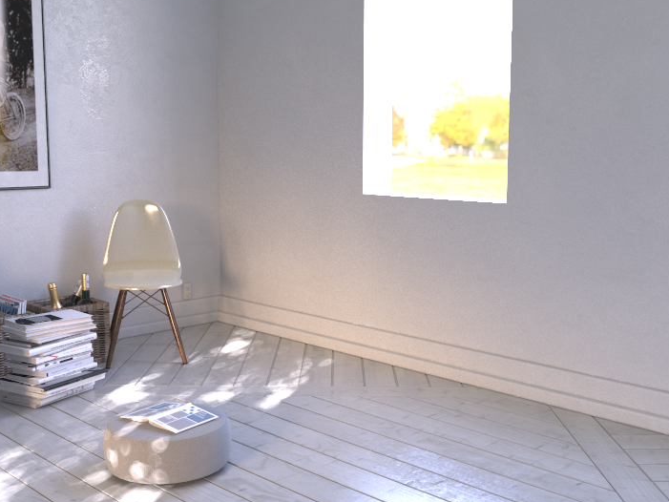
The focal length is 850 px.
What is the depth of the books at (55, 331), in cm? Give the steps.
Edges: (2, 330), (94, 330)
True size: about 35.5 cm
Apparent size = 94 - 2 = 92 px
Depth = focal length * true size / apparent size = 850 * 35.5 / 92 = 328.0 cm
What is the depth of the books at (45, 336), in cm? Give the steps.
Edges: (4, 338), (91, 333)
True size: about 33.3 cm
Apparent size = sqrt((91 - 4)^2 + (338 - 333)^2) = 87 px
Depth = focal length * true size / apparent size = 850 * 33.3 / 87 = 325.3 cm
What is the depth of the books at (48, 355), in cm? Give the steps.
Edges: (6, 359), (93, 348)
True size: about 33.6 cm
Apparent size = sqrt((93 - 6)^2 + (359 - 348)^2) = 88 px
Depth = focal length * true size / apparent size = 850 * 33.6 / 88 = 324.5 cm
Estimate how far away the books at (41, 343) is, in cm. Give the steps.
Edges: (0, 341), (94, 336)
True size: about 35.8 cm
Apparent size = sqrt((94 - 0)^2 + (341 - 336)^2) = 94 px
Depth = focal length * true size / apparent size = 850 * 35.8 / 94 = 323.7 cm
